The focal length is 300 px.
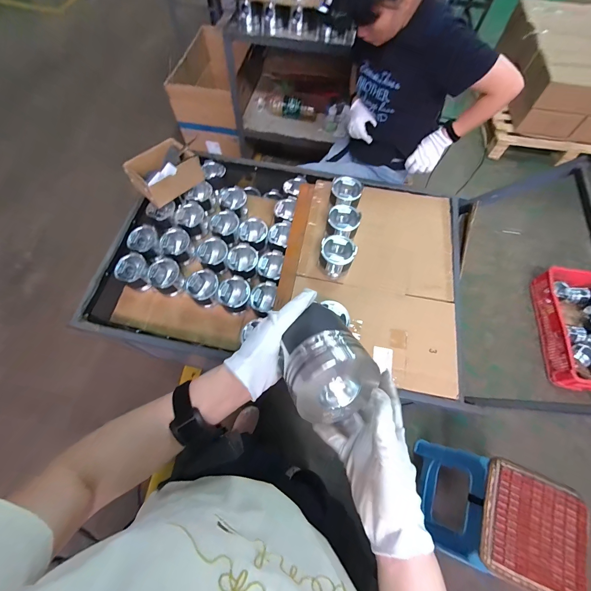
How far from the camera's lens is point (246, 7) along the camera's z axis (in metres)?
1.18

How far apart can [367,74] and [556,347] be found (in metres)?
1.54

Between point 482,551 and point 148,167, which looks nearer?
point 482,551

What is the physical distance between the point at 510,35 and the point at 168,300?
8.982 ft

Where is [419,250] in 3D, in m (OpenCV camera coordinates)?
(0.417, -0.153, 1.000)

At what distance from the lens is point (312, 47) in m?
1.28

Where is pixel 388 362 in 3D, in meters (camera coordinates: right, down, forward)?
(0.253, 0.183, 0.806)

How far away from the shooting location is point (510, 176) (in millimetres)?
2178

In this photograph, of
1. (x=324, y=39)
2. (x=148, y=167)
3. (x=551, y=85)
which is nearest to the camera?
(x=148, y=167)

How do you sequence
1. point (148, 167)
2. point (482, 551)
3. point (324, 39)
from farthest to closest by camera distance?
point (324, 39), point (148, 167), point (482, 551)

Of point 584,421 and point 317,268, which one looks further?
point 584,421

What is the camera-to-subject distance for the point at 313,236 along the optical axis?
977 millimetres

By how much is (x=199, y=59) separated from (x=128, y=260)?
1.47 m

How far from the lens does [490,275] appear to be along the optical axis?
176.0 centimetres

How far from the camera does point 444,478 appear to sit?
1.33 metres

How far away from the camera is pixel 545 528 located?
0.84m

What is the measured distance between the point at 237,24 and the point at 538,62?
1.86m

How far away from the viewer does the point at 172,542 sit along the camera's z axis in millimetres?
209

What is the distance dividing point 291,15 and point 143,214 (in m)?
0.99

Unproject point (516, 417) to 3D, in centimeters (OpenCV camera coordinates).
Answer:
(103.2, 56.9, 138.1)

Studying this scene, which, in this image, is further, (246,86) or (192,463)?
(246,86)

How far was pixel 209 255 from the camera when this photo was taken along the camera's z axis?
98.4cm

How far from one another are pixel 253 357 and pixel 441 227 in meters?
0.92
